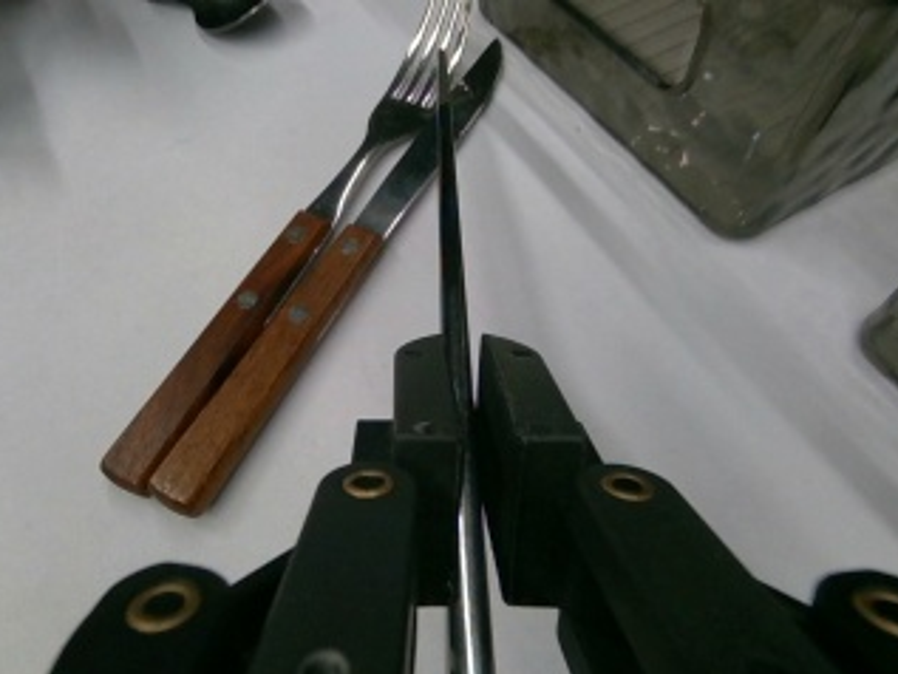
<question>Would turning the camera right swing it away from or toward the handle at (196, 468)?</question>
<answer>away from</answer>
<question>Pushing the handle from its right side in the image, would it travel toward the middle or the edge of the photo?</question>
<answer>the edge</answer>
